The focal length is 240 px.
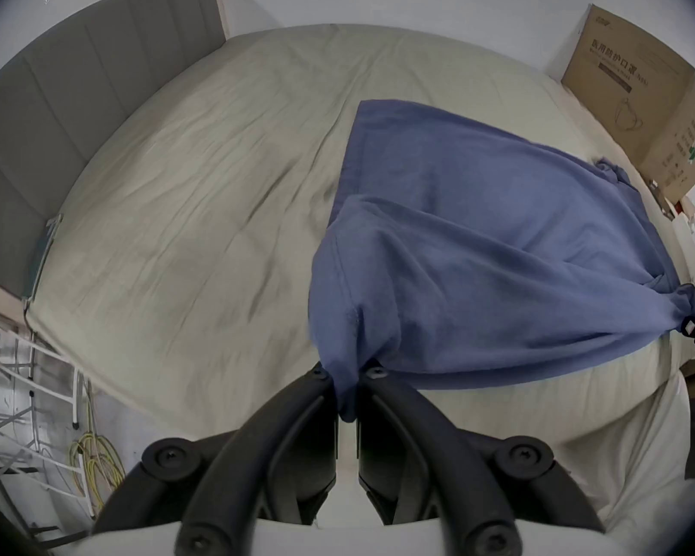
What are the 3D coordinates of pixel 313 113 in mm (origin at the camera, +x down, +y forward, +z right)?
(-226, 283, -47)

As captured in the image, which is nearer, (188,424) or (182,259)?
(188,424)

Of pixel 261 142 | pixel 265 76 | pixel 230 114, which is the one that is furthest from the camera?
pixel 265 76

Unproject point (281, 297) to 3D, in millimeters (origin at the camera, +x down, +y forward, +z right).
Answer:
(15, 184, -51)

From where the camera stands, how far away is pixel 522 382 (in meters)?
0.155

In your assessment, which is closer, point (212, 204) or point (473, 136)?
point (212, 204)

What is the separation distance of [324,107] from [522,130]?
334 millimetres

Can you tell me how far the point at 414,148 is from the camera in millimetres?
243

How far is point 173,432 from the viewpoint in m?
0.137

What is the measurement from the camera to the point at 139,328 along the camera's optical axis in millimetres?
168

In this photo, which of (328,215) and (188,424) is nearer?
(188,424)

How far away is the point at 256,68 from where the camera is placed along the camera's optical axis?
0.372m

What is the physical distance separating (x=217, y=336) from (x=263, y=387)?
5.4 cm

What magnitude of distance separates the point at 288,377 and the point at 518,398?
182 millimetres

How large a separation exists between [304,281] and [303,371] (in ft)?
0.226

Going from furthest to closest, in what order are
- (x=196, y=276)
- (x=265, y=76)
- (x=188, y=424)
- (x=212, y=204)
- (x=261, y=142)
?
(x=265, y=76) → (x=261, y=142) → (x=212, y=204) → (x=196, y=276) → (x=188, y=424)

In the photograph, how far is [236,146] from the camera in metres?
0.257

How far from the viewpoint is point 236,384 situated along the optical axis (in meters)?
0.157

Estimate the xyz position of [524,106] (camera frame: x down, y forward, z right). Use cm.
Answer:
(-35.7, 34.1, 38.2)

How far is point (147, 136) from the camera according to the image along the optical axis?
289mm

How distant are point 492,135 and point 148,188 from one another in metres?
0.479

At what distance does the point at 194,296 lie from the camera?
182 mm
